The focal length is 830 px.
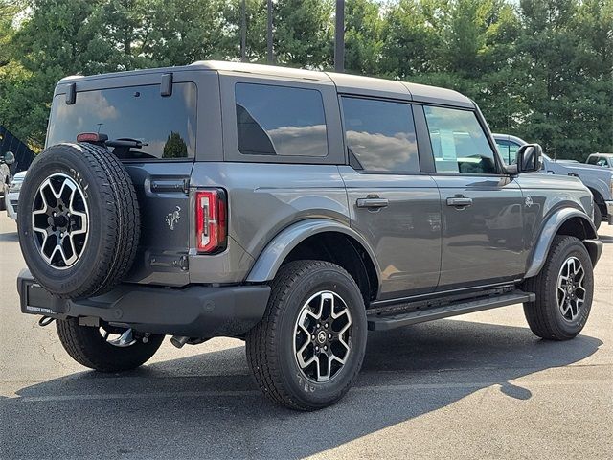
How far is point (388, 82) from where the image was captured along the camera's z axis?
576 cm

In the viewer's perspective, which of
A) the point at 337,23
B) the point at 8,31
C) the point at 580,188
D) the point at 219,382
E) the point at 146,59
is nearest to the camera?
the point at 219,382

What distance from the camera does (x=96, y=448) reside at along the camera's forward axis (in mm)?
4117

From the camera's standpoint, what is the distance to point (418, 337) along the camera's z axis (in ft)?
22.9

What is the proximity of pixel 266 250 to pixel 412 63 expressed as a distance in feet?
115

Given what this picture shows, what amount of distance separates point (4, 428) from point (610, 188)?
43.8 ft

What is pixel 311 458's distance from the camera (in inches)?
156

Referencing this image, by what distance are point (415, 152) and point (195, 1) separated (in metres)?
32.5

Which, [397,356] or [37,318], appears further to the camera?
[37,318]

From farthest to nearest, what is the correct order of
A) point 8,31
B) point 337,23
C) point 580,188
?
point 8,31
point 337,23
point 580,188

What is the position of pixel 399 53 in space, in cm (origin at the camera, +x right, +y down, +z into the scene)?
(425, -804, 3794)

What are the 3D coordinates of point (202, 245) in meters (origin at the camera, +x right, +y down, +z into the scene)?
(-0.54, 0.08, 4.36)

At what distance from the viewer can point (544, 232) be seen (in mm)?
6527

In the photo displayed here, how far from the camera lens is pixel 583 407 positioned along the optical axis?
4.82 meters

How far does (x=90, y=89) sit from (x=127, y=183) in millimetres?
1114

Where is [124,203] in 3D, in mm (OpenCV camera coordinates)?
(-946, -137, 4320)

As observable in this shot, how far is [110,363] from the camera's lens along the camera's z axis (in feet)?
18.6

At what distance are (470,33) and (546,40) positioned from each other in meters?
3.26

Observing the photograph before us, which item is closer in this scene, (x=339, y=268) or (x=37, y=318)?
(x=339, y=268)

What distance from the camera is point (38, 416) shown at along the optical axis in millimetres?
4652

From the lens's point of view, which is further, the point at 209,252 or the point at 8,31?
the point at 8,31

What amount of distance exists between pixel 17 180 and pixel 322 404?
10.8 metres

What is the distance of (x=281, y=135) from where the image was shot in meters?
4.86
